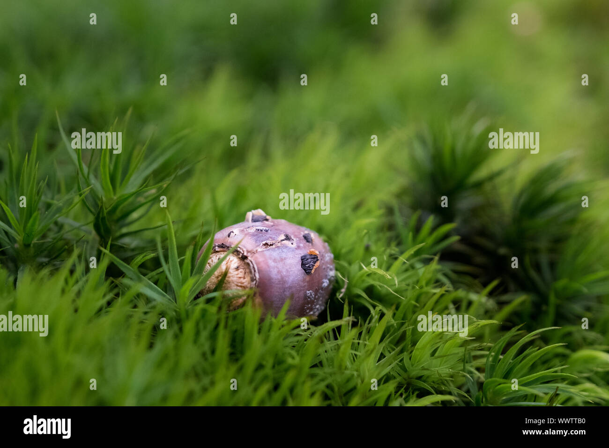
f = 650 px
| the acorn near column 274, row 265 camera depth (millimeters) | 97 |
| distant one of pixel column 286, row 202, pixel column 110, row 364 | pixel column 286, row 202 |
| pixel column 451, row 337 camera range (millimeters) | 101 |
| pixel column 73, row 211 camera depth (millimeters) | 114 |
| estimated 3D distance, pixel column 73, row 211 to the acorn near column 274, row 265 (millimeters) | 41 |
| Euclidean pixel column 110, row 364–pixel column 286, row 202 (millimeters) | 51 |
